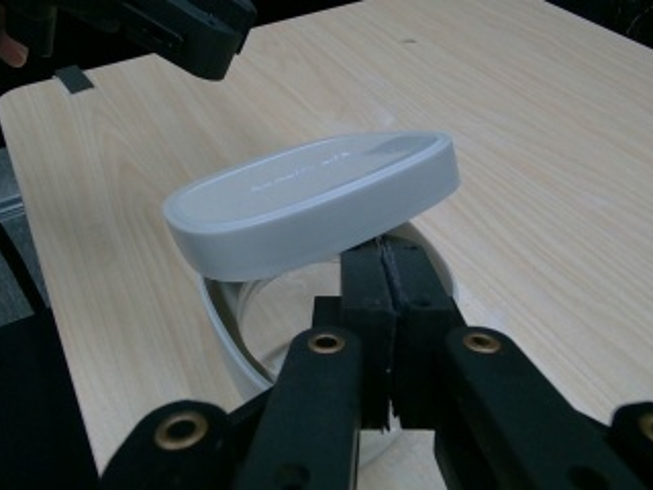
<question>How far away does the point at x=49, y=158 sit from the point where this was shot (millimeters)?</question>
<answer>I'd say 333 mm.</answer>
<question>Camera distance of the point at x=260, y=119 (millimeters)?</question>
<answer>It's about 367 mm away.</answer>
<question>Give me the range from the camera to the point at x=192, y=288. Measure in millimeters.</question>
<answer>Its depth is about 259 mm.</answer>
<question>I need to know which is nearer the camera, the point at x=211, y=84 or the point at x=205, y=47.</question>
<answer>Pretty sure it's the point at x=205, y=47.</answer>
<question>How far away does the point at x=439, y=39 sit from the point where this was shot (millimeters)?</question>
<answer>It's about 462 mm away.</answer>
